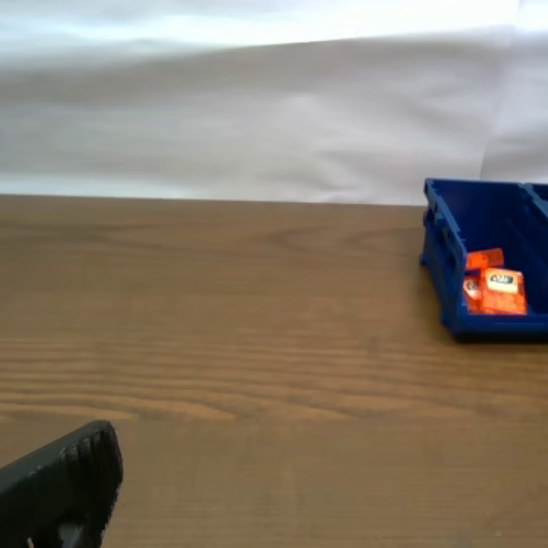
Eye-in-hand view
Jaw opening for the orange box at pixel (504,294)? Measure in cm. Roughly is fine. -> 4
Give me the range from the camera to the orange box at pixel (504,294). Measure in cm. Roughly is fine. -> 41
